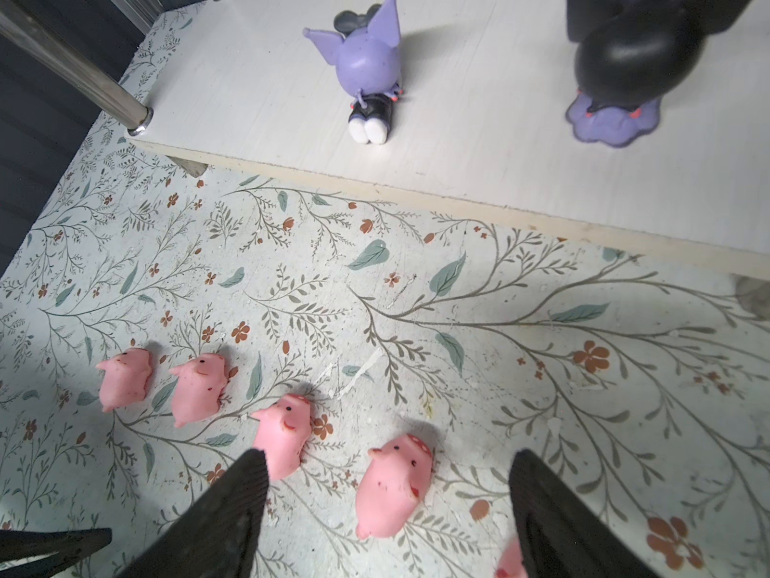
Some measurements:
object width the small pink plastic pig at (397, 478) (cm) = 3.3
